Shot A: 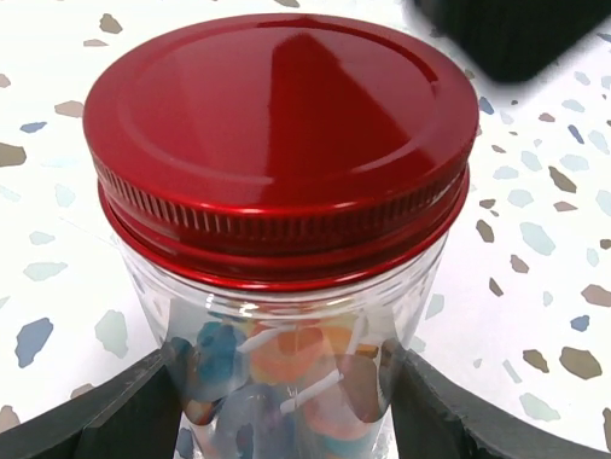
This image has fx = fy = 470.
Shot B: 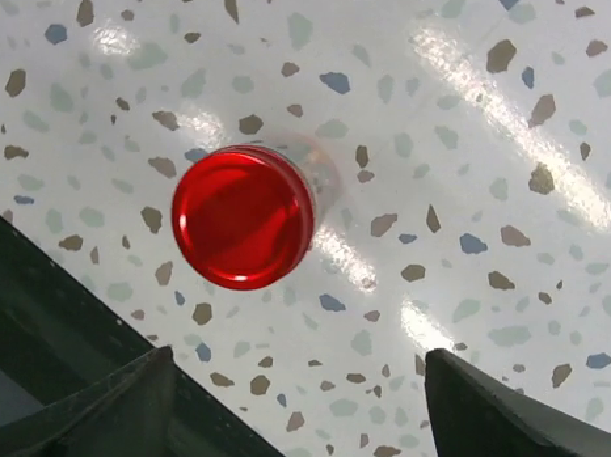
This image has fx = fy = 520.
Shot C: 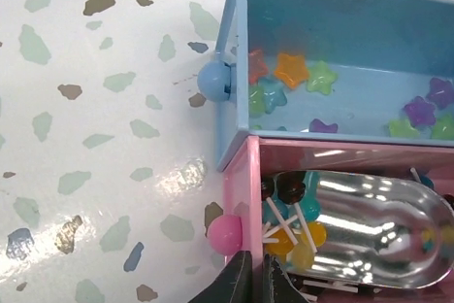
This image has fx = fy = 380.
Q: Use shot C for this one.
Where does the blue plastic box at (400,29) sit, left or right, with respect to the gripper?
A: Right.
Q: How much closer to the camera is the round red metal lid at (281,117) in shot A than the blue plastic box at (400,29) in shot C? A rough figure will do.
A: 128 millimetres.
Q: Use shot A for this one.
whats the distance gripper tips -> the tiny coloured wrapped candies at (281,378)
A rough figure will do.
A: ~64 millimetres.
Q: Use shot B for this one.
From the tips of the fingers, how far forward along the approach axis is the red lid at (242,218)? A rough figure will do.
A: ~87 millimetres.
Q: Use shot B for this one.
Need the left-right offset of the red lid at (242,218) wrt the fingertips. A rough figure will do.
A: Left 24 millimetres.
